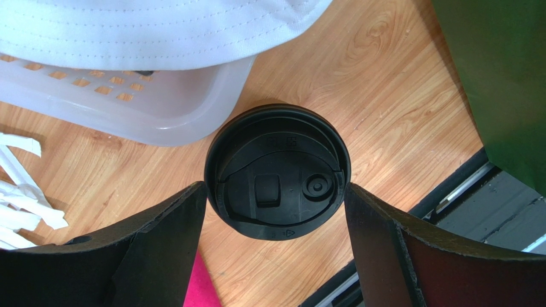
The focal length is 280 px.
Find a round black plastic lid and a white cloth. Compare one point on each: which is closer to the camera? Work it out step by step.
Round black plastic lid: at (277, 165), depth: about 14.9 cm
White cloth: at (91, 34), depth: about 12.4 cm
Comparison: 12.4 < 14.9
Closer to the camera: white cloth
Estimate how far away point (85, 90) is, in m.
0.131
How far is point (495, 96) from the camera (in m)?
0.208
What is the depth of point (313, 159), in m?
0.150
